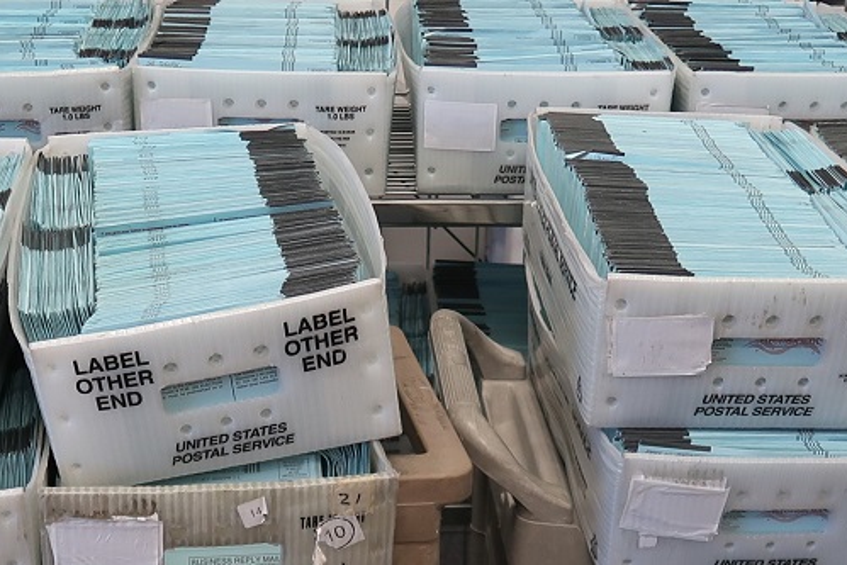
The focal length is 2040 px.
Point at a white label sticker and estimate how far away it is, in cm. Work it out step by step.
Location: (674, 508)
Edges: (623, 508), (727, 504)
Size in the image = sqrt((727 - 623)^2 + (508 - 504)^2) = 104 px
Real size: about 8.2 cm
Depth = focal length * real size / size in the image = 2040 * 8.2 / 104 = 160.8 cm
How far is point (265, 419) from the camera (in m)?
1.57
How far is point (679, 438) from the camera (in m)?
1.64
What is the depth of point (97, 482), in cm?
156.1
